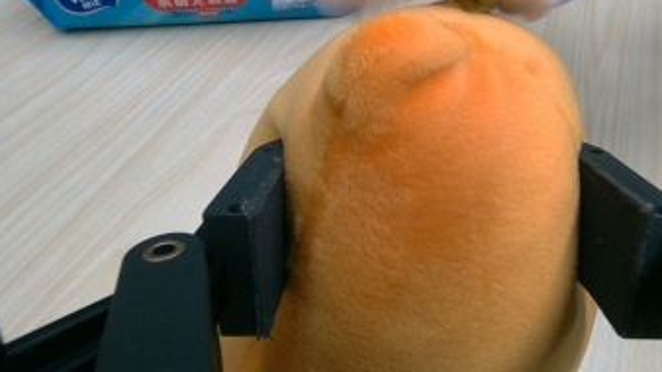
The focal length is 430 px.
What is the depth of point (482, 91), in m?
0.071
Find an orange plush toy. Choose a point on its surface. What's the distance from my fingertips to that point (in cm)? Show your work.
Where the fingertips would meet: at (423, 165), depth ~ 11.4 cm
Orange plush toy: at (424, 118), depth ~ 7.0 cm
Ahead = object depth - fingertip depth = 7.0 - 11.4 = -4.4 cm
Right of the fingertips ~ -0.4 cm
Down from the fingertips ~ -1.1 cm
Total distance = sqrt(ahead**2 + right**2 + down**2) = sqrt((-4.4)**2 + (-0.4)**2 + (-1.1)**2) = 4.6 cm
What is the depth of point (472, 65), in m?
0.072
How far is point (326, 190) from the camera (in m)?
0.076
